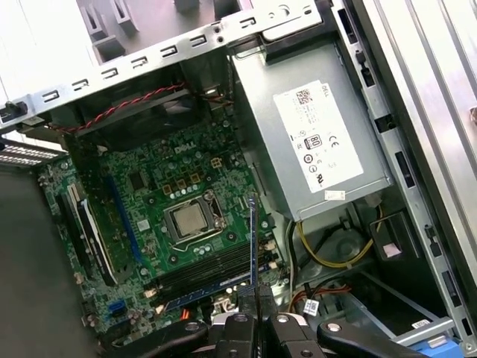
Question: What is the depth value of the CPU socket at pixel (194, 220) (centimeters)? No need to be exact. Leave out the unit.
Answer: 35

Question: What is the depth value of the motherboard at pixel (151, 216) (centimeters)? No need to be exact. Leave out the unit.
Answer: 36

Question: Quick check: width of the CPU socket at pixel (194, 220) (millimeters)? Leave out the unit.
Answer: 68

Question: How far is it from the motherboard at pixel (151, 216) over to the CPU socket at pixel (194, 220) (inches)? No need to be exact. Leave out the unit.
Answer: 2

